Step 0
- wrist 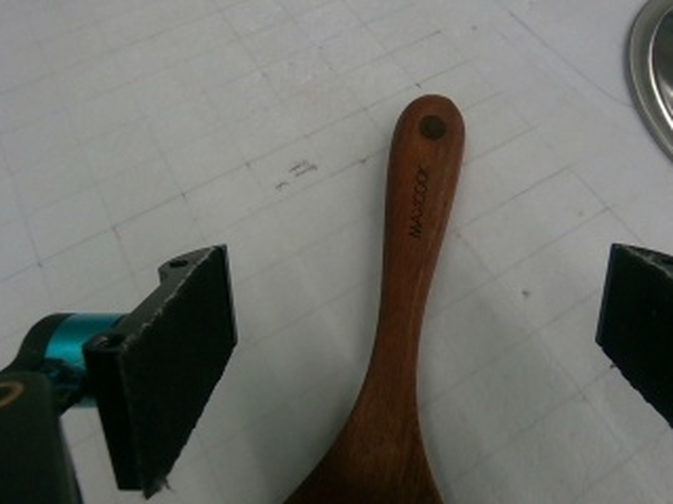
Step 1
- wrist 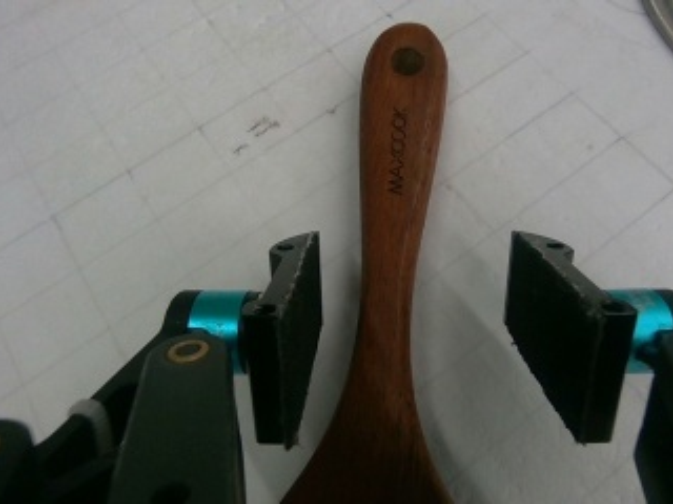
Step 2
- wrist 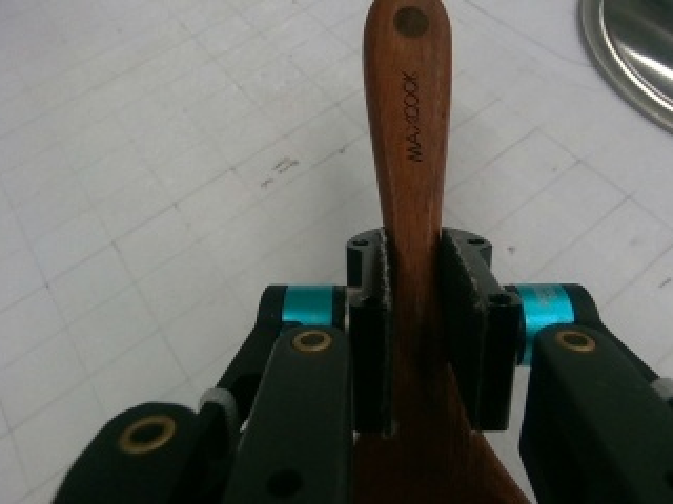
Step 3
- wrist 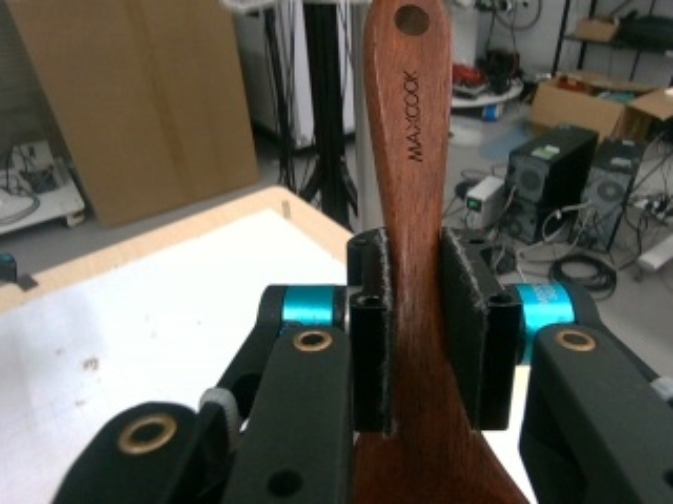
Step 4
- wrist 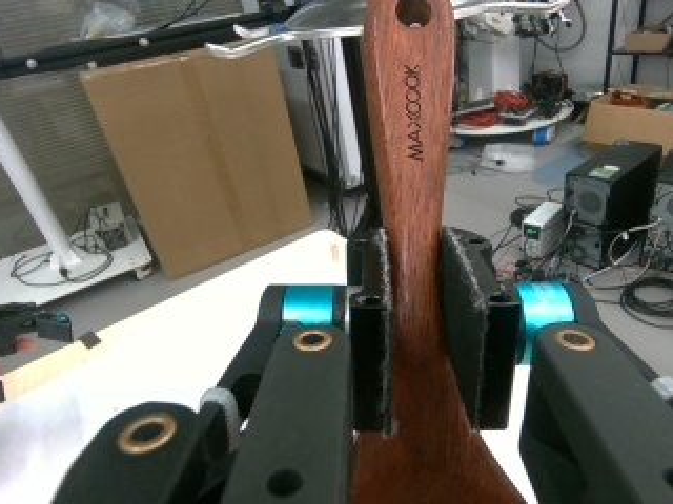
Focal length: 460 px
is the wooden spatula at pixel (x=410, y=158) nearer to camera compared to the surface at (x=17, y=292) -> yes
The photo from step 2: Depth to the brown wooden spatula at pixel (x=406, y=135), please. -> about 9.7 cm
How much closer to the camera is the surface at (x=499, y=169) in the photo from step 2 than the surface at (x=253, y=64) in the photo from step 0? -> 2.8 cm
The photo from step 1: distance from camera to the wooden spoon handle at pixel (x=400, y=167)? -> about 11.4 cm
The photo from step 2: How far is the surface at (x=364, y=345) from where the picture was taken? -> about 7.6 cm
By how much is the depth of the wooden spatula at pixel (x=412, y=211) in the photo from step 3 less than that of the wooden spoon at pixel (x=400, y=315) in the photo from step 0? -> 2.5 cm
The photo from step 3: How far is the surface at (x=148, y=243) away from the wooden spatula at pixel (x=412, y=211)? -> about 75.6 cm
